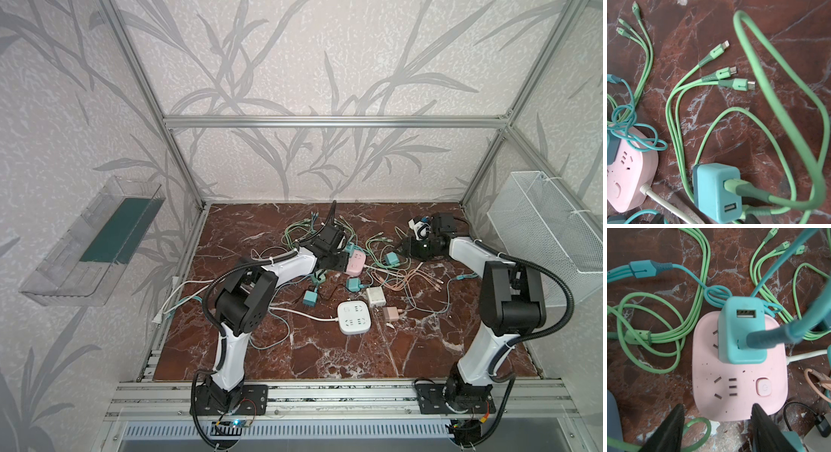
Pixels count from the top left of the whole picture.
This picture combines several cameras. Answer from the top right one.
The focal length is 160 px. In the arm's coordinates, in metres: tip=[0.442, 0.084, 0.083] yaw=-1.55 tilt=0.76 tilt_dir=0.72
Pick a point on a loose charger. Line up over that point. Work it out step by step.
Loose charger: at (714, 191)
Where the gripper would land: (721, 204)
Error right in the picture ~ -0.006 m
Error up in the picture ~ 0.009 m
Picture right, in the arm's axes = (cos(yaw), sin(yaw)) = (cos(-1.55), sin(-1.55)) = (0.021, -1.000)
Picture up, in the arm's axes = (-sin(yaw), cos(yaw)) = (1.000, 0.021)
Move = error right * picture right + error up * picture up = -0.006 * (0.021, -1.000) + 0.009 * (1.000, 0.021) = (0.009, 0.006) m
Target = tip + move = (0.442, 0.084) + (0.009, 0.006) = (0.451, 0.090) m
Length of the move = sqrt(0.009**2 + 0.006**2) = 0.011 m
Already lined up (within 0.02 m)? 0.011 < 0.02, so yes
